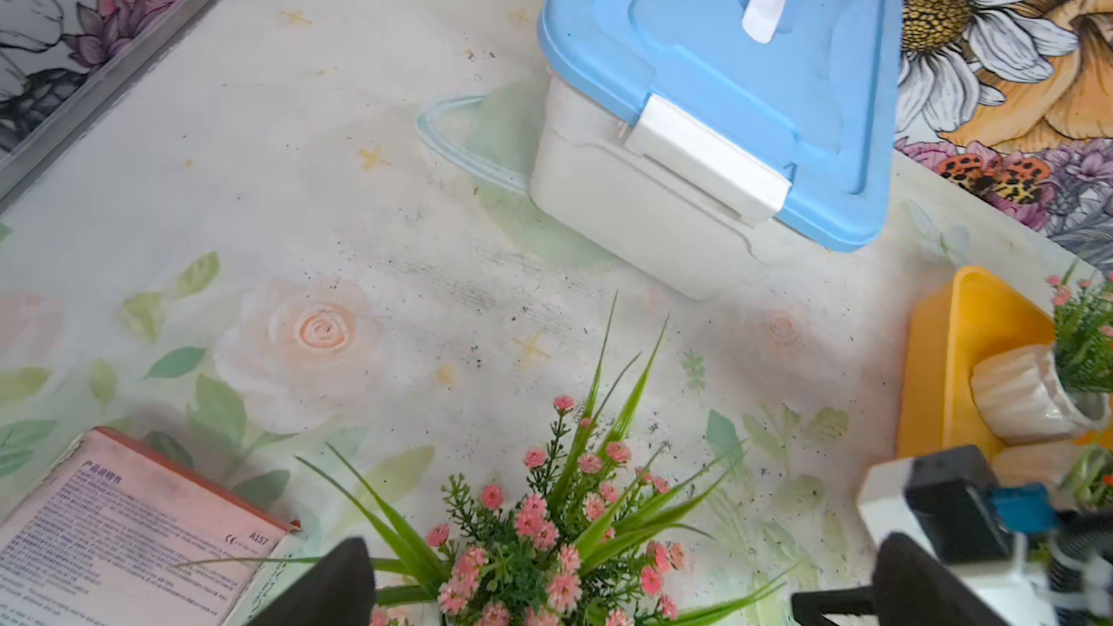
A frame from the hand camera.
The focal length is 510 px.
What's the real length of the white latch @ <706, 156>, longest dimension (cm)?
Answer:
9.3 centimeters
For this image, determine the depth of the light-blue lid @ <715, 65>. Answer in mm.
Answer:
314 millimeters
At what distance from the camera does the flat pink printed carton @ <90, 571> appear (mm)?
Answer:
225 millimeters
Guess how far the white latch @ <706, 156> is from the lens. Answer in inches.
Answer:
11.1 inches
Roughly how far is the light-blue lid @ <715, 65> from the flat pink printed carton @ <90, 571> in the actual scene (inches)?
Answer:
15.3 inches
